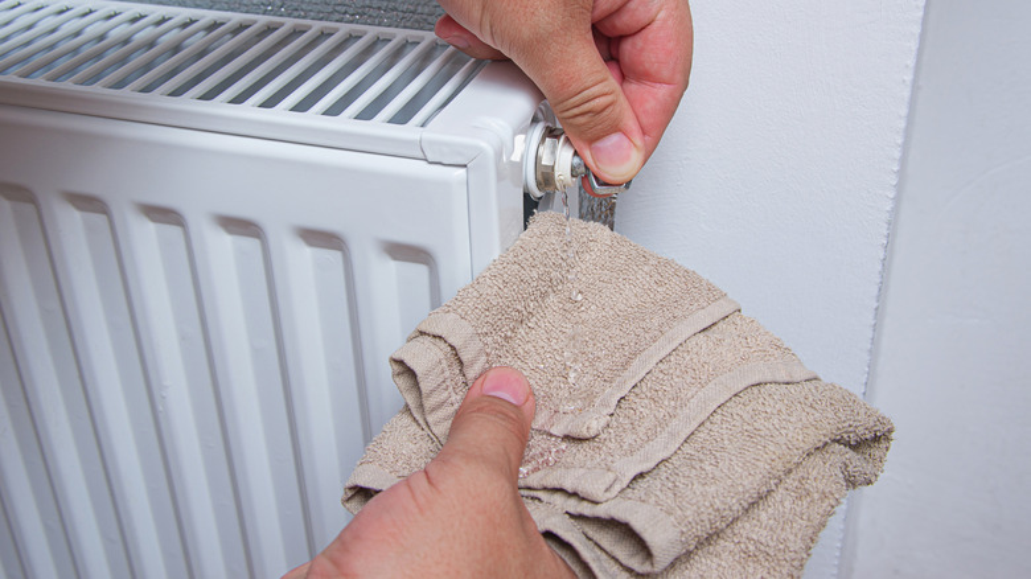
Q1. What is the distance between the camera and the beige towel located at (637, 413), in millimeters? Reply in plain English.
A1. The z-distance from the camera to the beige towel located at (637, 413) is 606 millimeters.

